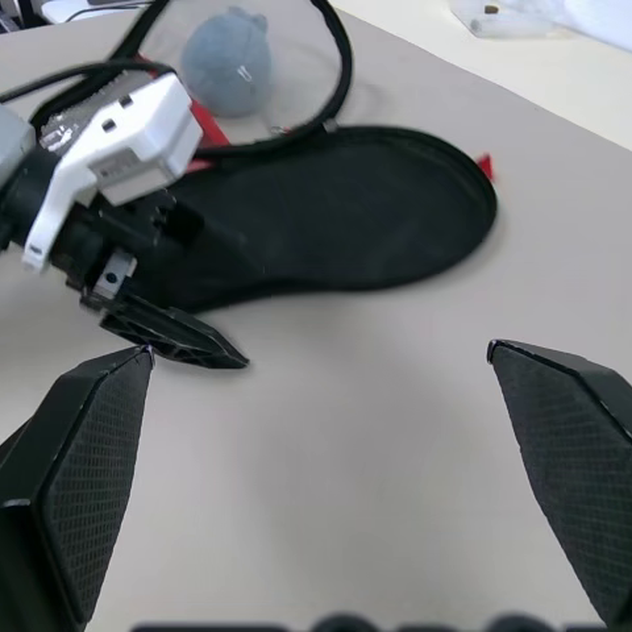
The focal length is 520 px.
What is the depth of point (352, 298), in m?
0.299
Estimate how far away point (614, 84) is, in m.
0.483
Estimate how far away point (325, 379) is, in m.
0.262
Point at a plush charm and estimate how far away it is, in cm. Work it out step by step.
Pixel: (225, 62)
Edges: (182, 66), (270, 59)
Apparent size = √((270 - 182)² + (66 - 59)²) = 88 px
Actual size ≈ 7.8 cm
Distance = focal length × actual size / apparent size = 520 × 7.8 / 88 = 46.1 cm
